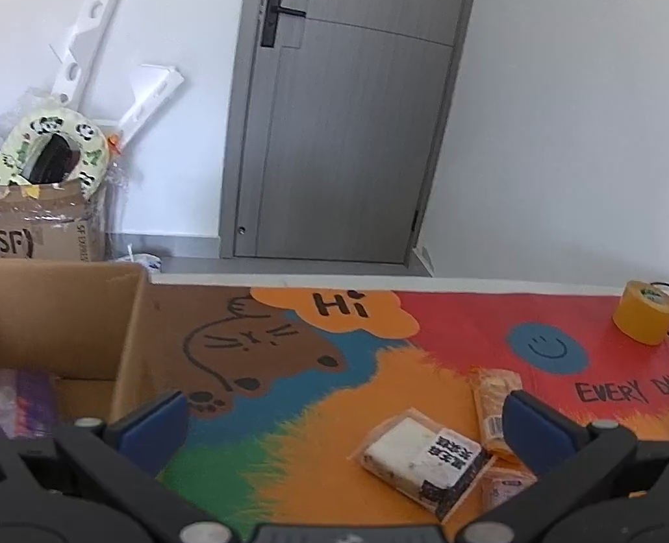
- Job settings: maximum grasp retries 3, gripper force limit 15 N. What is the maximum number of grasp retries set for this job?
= 3 retries
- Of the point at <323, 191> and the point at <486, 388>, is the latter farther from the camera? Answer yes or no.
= no
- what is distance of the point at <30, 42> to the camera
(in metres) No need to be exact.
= 1.36
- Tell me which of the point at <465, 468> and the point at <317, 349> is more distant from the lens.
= point at <317, 349>
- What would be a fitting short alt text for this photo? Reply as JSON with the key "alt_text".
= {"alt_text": "A robot gripper over a colourful table covering with small wrapped packages, beside an open cardboard box"}
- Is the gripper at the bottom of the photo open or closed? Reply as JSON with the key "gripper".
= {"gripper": "open"}
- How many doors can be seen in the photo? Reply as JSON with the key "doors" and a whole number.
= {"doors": 1}
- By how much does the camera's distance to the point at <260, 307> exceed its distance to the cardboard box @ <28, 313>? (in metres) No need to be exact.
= 0.17
